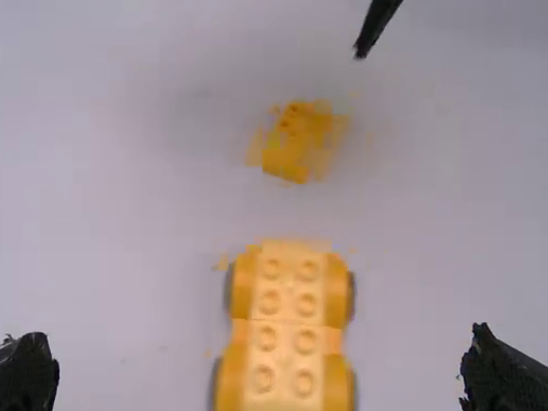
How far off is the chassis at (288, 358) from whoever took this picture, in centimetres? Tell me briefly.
Approximately 16.9 cm.

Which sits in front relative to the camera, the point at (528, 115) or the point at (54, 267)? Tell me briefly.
Looks like the point at (54, 267).

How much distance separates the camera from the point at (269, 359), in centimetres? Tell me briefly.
Around 16.9 cm.

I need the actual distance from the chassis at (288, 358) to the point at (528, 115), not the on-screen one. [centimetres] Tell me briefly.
Around 25.3 cm.

